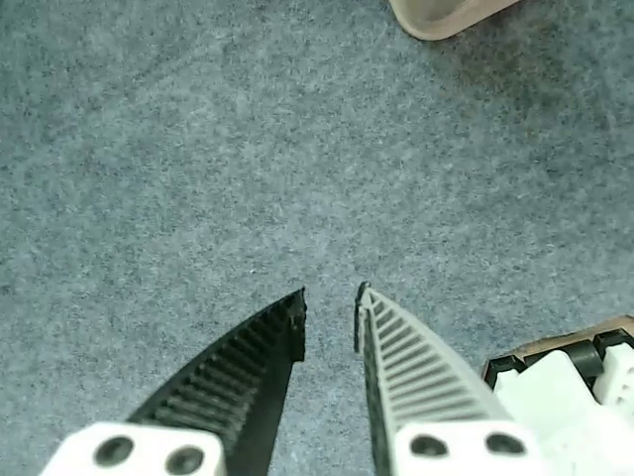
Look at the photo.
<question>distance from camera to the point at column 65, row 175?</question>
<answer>26.5 centimeters</answer>
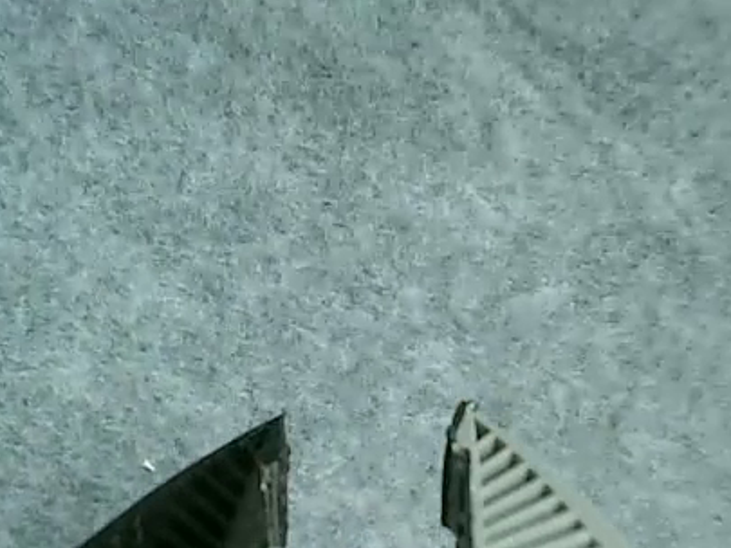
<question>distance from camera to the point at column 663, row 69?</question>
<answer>16.1 centimeters</answer>
